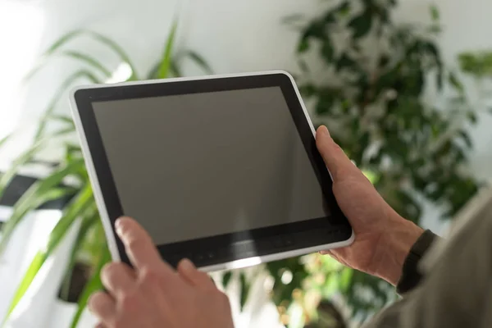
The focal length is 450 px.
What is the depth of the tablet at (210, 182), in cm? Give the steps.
Endpoints: (87, 173), (330, 173)
Actual span ~ 33.1 cm
Apparent span = 330 - 87 = 243 px
Distance = focal length * actual span / apparent span = 450 * 33.1 / 243 = 61.3 cm
